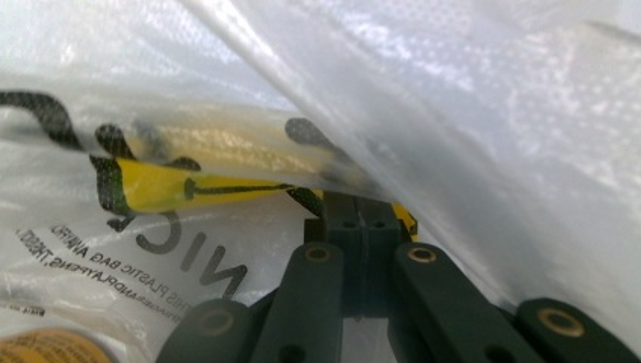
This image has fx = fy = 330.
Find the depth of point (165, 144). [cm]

~11.5 centimetres.

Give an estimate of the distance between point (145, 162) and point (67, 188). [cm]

~2.9 centimetres.

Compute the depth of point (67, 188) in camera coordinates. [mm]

~113 millimetres.

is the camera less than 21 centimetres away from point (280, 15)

Yes.

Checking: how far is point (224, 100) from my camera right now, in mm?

~121 millimetres.

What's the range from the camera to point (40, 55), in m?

~0.116 metres.

